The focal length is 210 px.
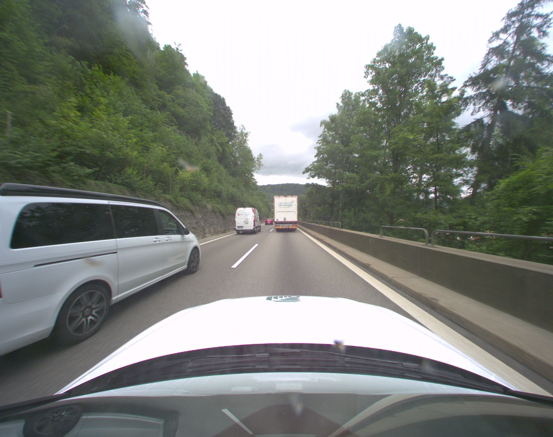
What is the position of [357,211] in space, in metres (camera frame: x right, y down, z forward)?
(11.20, -0.77, 29.93)

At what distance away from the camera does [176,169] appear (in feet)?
52.3

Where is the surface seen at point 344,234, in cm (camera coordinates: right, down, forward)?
(330, 87, 1062)

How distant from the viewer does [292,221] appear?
70.8 ft

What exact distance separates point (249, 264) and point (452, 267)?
516 centimetres

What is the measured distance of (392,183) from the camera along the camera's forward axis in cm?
1523

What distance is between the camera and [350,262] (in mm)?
6967

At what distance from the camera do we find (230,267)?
651 cm

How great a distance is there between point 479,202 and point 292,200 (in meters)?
14.1

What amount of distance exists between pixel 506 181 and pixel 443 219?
3765mm

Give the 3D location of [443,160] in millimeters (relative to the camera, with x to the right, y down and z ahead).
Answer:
(10359, -3540, 13155)

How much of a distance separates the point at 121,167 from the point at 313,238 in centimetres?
1190

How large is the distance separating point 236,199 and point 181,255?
2469cm

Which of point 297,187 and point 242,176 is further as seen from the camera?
point 242,176

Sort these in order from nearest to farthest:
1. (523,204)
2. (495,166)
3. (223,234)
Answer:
(523,204)
(495,166)
(223,234)

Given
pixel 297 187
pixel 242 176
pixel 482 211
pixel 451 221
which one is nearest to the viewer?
pixel 451 221

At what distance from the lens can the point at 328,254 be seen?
337 inches

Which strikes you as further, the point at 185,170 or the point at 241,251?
the point at 185,170

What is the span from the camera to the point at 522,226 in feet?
29.0

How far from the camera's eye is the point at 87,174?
22.7 ft

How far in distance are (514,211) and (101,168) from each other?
52.6 feet

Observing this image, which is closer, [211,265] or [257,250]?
[211,265]

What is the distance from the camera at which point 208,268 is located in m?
6.48
